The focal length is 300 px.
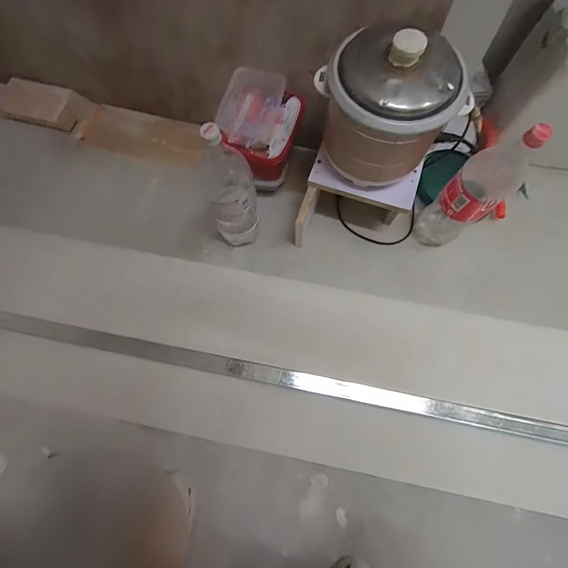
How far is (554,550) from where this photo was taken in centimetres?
60.2

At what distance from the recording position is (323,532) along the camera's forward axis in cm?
61.0

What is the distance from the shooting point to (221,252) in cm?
75.8

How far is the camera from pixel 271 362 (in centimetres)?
68.2

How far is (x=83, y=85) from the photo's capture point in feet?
2.68

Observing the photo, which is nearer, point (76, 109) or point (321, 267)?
point (321, 267)

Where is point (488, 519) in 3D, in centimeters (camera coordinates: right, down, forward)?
(42.5, 48.9, 63.1)

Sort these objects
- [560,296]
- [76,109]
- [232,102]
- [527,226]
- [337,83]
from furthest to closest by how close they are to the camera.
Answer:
1. [560,296]
2. [76,109]
3. [527,226]
4. [232,102]
5. [337,83]

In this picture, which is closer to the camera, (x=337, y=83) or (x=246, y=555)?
(x=337, y=83)

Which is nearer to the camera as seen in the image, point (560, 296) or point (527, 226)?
point (527, 226)

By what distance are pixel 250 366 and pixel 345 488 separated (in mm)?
318

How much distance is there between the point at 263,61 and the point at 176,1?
21.4 cm

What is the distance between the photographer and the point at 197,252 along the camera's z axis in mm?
763

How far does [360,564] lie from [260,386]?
0.37 metres

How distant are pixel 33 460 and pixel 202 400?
382 mm

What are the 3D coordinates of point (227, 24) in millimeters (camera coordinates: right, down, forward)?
(-117, -538, 631)

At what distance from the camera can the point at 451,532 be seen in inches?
25.38

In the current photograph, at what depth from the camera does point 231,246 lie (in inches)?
29.85

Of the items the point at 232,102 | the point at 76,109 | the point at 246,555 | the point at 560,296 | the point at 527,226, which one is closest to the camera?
the point at 246,555

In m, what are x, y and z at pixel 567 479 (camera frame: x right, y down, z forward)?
(0.689, 0.476, 0.738)

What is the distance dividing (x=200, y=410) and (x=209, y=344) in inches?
5.51

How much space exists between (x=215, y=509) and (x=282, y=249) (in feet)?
1.86

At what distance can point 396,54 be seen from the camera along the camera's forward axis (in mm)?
457
